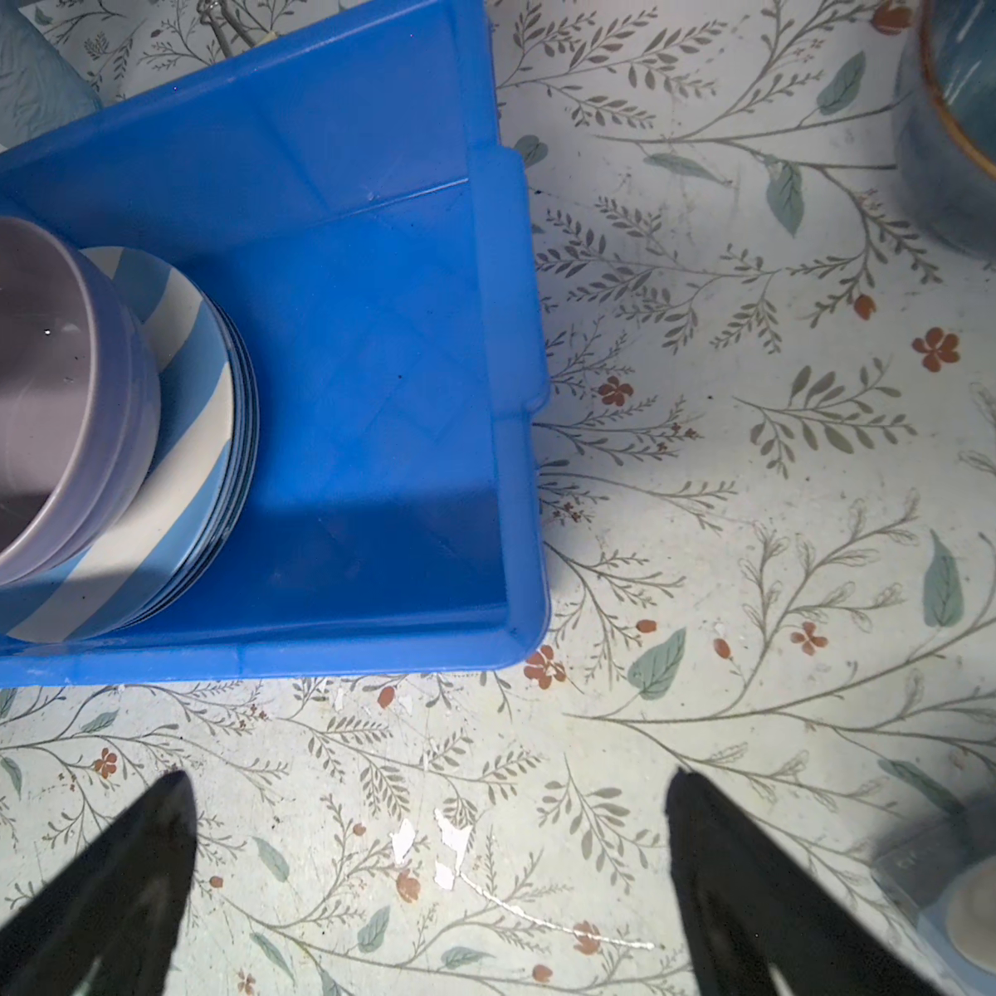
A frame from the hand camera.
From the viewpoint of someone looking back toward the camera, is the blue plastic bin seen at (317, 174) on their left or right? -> right
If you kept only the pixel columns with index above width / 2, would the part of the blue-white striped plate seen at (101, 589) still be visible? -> no
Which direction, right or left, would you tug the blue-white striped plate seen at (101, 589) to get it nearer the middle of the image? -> right
